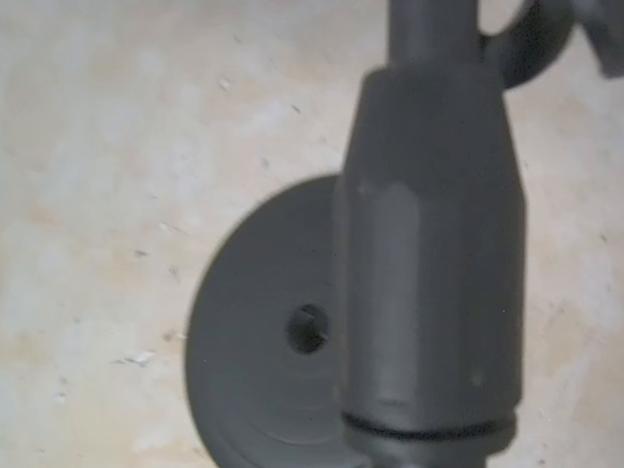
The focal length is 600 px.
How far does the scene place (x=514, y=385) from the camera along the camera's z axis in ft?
0.21

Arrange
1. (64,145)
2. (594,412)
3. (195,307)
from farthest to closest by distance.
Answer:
1. (64,145)
2. (195,307)
3. (594,412)

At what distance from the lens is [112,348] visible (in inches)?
10.35

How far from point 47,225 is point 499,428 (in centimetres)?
27.5

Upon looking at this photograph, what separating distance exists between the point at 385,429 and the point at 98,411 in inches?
8.45

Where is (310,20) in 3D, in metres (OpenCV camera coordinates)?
(0.002, -0.083, 0.267)

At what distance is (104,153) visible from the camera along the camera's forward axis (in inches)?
11.83

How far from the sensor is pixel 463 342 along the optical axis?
6.3cm

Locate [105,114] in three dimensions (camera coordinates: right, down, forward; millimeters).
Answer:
(-91, -49, 308)

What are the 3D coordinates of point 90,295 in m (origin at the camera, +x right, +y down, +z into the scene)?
(-0.090, 0.026, 0.277)

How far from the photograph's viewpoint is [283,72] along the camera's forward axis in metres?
0.27

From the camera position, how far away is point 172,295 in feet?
0.84

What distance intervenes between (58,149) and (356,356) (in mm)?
278

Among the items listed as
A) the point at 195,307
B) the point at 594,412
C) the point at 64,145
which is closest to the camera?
the point at 594,412

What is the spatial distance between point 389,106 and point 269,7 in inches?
8.89

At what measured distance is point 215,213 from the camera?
260 mm

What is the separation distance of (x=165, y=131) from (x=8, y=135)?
0.10 m

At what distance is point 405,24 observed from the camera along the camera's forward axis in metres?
0.07

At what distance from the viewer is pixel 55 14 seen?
347mm

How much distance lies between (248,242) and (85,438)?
102 mm

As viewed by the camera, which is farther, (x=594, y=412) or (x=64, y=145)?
(x=64, y=145)
